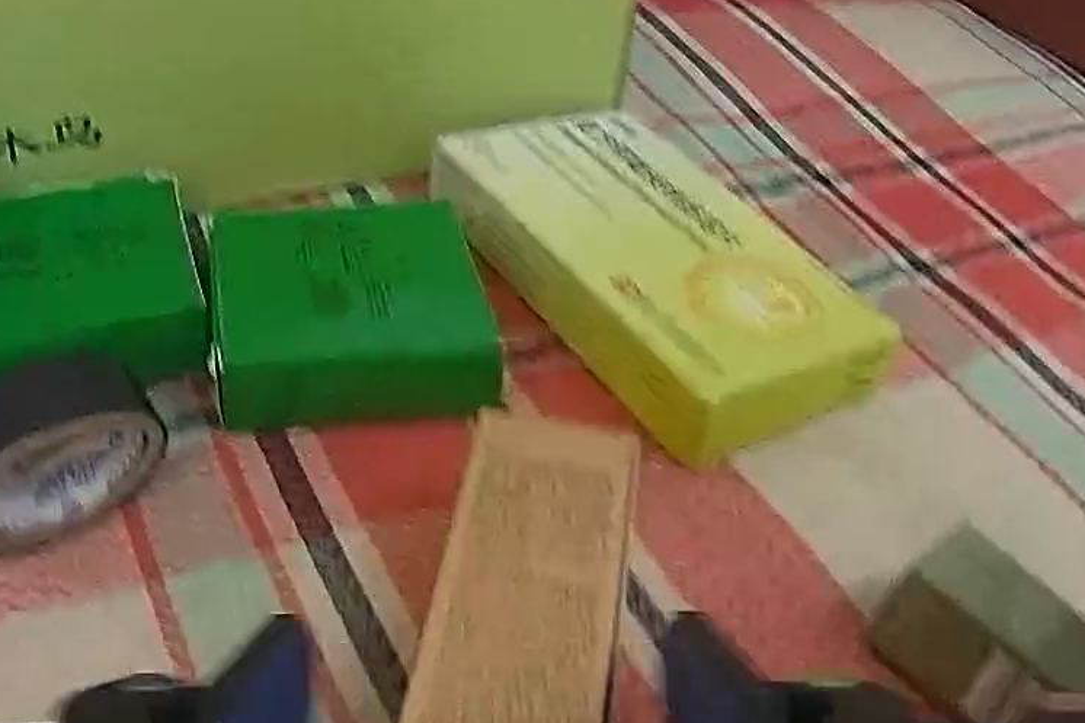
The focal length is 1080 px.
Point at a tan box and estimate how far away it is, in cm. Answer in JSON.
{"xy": [522, 626], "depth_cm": 15.0}
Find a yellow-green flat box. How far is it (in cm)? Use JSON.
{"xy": [665, 284], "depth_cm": 25.4}
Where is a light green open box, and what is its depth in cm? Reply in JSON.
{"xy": [156, 44], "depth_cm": 25.2}
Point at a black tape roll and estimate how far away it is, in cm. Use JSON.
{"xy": [47, 451], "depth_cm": 19.1}
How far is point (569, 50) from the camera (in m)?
0.308
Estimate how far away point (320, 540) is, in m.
0.207
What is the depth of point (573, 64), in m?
0.313
